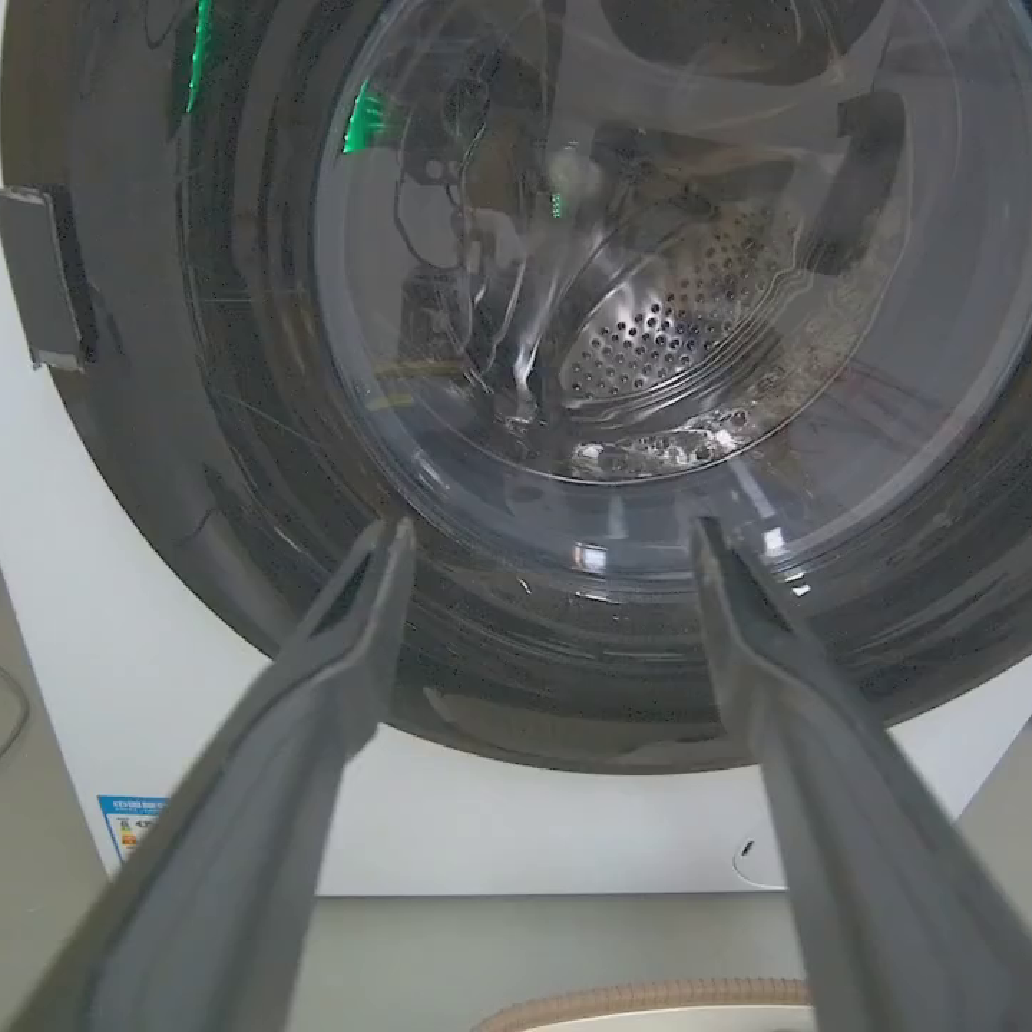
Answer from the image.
Query: What is the length of the grey latch block at (37, 278) at its widest or tallest, whichever is longer (inches)?
Result: ~2.4 inches
Query: the grey latch block at (37, 278) how wide
Use inches.
Result: ~1.0 inches
Query: depth from camera for the grey latch block at (37, 278)
Use inches.
Result: ~9.2 inches
